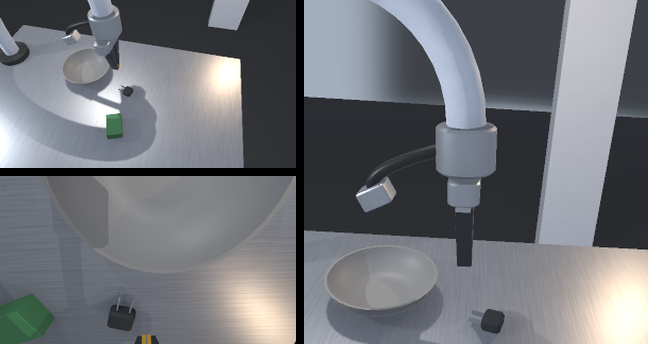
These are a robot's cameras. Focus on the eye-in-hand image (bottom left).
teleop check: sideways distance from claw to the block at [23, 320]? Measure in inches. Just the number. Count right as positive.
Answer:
-4.4
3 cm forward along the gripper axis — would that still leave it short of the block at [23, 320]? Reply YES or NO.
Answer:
YES
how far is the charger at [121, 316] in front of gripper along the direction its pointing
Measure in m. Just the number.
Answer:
0.051
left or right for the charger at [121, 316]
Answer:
left
